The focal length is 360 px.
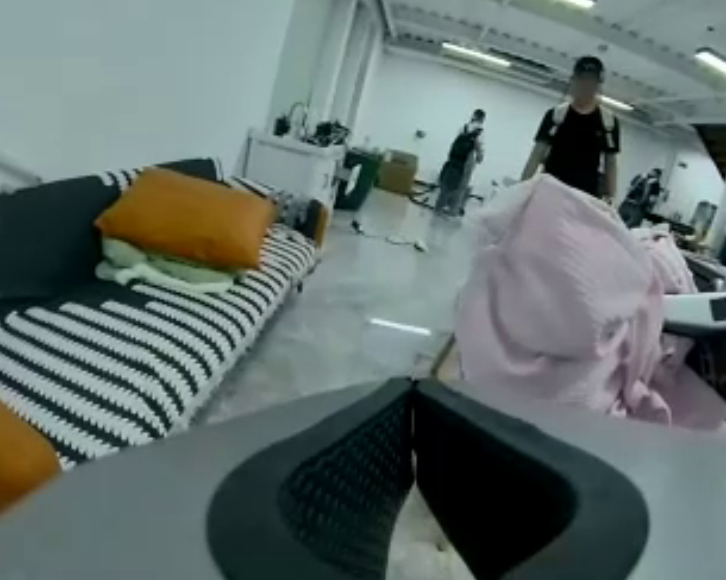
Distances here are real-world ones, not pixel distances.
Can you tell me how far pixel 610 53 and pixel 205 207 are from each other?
4.341 meters

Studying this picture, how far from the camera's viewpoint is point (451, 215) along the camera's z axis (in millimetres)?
3962

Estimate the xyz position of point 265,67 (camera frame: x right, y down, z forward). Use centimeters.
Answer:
(-61.4, -128.4, 183.8)

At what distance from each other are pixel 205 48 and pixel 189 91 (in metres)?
0.209

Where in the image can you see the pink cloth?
(558, 305)

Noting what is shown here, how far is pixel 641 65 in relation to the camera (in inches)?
108.65

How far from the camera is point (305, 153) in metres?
1.988

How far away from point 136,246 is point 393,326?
4.165 ft

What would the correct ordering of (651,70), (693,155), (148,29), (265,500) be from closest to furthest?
(265,500) → (148,29) → (651,70) → (693,155)

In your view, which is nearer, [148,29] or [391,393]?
[391,393]

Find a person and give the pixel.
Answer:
(584, 136)

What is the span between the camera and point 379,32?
348.1cm

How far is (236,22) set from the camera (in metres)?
1.391

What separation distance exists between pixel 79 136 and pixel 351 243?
1.997m

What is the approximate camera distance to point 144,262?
3.505ft

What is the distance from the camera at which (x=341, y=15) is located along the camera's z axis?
2841 millimetres

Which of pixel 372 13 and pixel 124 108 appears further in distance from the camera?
pixel 372 13

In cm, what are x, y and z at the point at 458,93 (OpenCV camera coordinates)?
(109.6, -228.1, 366.4)

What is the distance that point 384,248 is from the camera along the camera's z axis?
2.817 m

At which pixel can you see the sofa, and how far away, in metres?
(96, 338), 0.794 metres
